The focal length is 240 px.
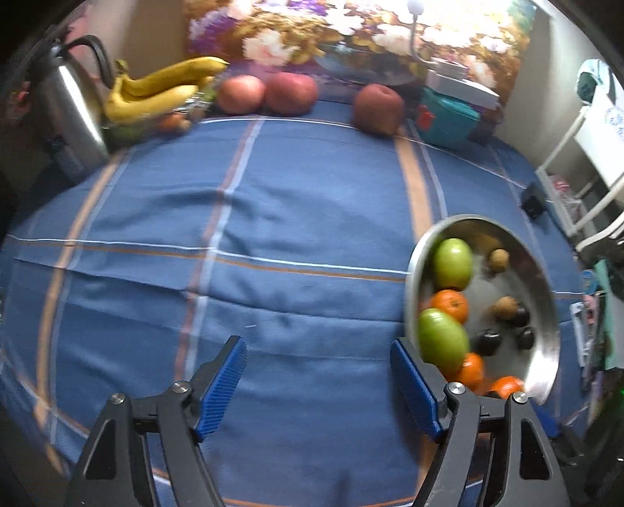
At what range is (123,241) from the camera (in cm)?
19.5

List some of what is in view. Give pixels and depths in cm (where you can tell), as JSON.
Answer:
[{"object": "white rack", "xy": [564, 140]}, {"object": "green fruit", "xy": [442, 339], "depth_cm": 14.8}, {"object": "steel kettle", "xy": [74, 105]}, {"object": "tray", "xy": [546, 296]}, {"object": "teal box", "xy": [447, 118], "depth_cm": 25.6}]

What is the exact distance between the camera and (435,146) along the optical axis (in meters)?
0.303

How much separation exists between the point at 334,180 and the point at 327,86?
0.215 m

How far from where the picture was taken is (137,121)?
0.708 ft

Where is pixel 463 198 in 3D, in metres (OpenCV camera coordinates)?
(0.192, -0.099, 0.259)

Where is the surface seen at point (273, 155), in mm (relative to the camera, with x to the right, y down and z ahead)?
(-49, -139, 254)

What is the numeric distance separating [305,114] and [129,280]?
1.048 feet

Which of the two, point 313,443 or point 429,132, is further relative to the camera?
point 429,132

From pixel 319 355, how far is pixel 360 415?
0.192 ft

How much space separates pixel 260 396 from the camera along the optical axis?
0.160 m

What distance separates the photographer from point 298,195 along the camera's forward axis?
23.2 centimetres

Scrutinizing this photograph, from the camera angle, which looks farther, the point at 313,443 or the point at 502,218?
the point at 502,218

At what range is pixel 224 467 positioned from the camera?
0.429 feet

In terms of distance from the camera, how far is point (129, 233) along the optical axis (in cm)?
19.9

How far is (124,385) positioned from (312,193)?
26.1 centimetres

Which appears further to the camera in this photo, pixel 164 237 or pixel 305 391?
pixel 164 237

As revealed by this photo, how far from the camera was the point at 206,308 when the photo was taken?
7.13 inches
